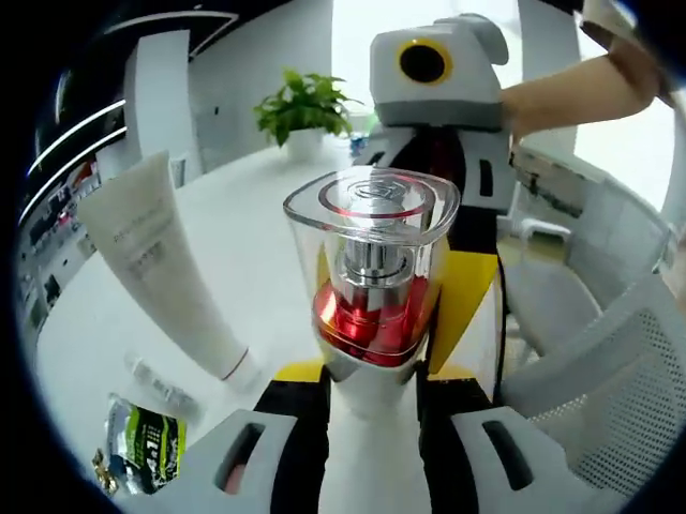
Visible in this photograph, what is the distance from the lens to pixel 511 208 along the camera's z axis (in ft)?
0.274

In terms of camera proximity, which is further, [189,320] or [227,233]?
[227,233]

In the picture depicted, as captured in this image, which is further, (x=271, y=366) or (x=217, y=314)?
(x=271, y=366)

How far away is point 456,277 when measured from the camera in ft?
0.264

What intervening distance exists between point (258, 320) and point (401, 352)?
0.199 meters

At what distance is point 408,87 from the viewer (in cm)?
9.5

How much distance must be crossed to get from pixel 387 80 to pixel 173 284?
164mm

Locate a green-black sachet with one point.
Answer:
(151,439)

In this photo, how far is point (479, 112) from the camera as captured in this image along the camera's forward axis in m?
0.092

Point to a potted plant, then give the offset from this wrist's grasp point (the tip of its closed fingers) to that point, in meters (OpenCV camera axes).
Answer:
(302, 107), offset (-0.200, -0.558, 0.468)

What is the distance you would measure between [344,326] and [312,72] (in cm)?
250.1

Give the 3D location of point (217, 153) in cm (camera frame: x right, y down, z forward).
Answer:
(-197.3, -146.6, 229.0)

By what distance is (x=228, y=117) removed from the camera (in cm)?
195.9

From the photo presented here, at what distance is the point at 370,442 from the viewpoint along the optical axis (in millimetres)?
130

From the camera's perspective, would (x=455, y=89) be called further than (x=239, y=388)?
No

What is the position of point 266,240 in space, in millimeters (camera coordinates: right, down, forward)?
(-161, -38, 344)

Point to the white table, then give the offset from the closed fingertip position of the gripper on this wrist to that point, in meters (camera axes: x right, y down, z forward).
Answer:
(248, 258), offset (-0.172, -0.058, 0.183)

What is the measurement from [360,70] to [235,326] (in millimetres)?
2273

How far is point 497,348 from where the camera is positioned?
18.3 centimetres

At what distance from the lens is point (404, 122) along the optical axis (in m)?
0.121

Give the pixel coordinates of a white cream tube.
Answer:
(162,269)
